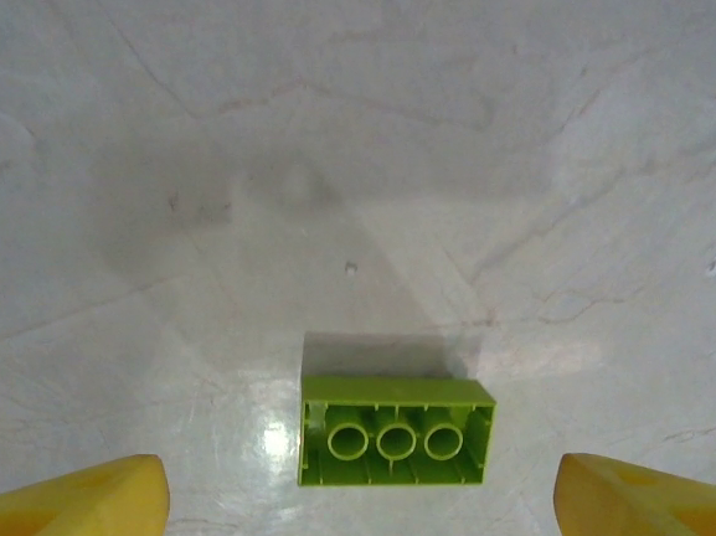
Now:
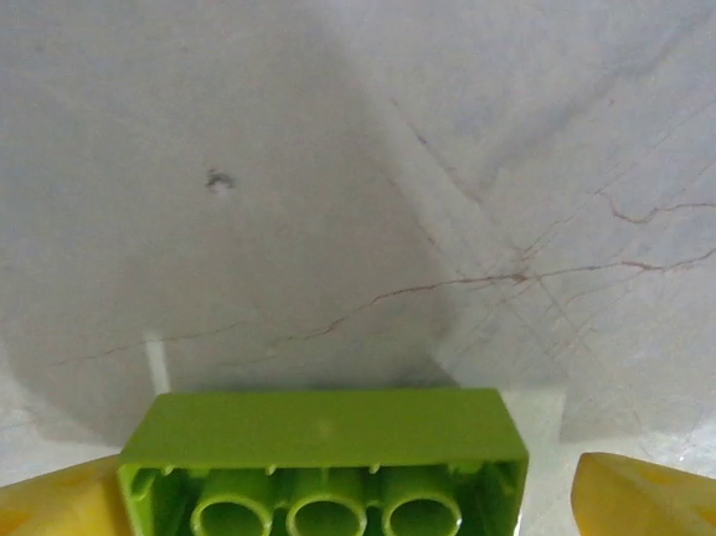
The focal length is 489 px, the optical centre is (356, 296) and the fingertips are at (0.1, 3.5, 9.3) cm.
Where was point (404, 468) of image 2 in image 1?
[434, 413]
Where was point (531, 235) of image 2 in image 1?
[495, 302]
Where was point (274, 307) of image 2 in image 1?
[366, 332]
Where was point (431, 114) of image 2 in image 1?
[452, 243]
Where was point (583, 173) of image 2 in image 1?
[519, 275]
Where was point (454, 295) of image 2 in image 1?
[457, 331]
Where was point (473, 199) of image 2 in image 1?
[469, 284]
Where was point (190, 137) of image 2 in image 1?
[339, 245]
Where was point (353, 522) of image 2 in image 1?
[409, 441]
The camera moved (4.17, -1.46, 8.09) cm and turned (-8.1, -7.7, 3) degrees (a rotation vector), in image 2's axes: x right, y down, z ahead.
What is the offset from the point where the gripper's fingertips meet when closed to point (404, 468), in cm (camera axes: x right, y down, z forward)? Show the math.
Match in image 1: (434, 413)
Lens distortion: small
Without the rotation = (434, 413) rotated by (8.1, 7.7, -3) degrees = (505, 338)
Shift in y = 338 - 468 = -130 px
Pixels from centre = 338 - 296 = 42 px
Depth = (focal length * move down - pixels from centre * move ahead) / shift = (489 * (-1.46) - 42 * 8.09) / (-130) = (-713.94 - 339.78) / (-130) = -1053.72 / (-130) = 8.1 cm
Right of the camera = (x - centre x) * depth / focal length = (404 - 356) * 8.1 / 489 = 0.8 cm
Down from the camera = (y - centre y) * depth / focal length = (468 - 296) * 8.1 / 489 = 2.8 cm
Offset = (right, down, depth) - fingertips = (0.8, 2.8, 8.1) - (0.1, 3.5, 9.3) = (0.7, -0.7, -1.2) cm
Between the fingers? maybe
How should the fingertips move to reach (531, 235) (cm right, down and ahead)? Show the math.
Match in image 1: (495, 302)
Lens distortion: small
Without the rotation = (495, 302) rotated by (8.1, 7.7, -3) degrees = (569, 221)
Shift in x = 569 - 531 = 38 px
Pixels from centre = 569 - 356 = 213 px
Depth = (focal length * move right - pixels from centre * move ahead) / shift = (489 * 4.17 - 213 * 8.09) / 38 = (2039.13 - 1723.17) / 38 = 315.96 / 38 = 8.3 cm
Right of the camera = (x - centre x) * depth / focal length = (531 - 356) * 8.3 / 489 = 3.0 cm
Down from the camera = (y - centre y) * depth / focal length = (235 - 296) * 8.3 / 489 = -1.0 cm
Offset = (right, down, depth) - fingertips = (3.0, -1.0, 8.3) - (0.1, 3.5, 9.3) = (2.9, -4.5, -1.0) cm
Between the fingers? no
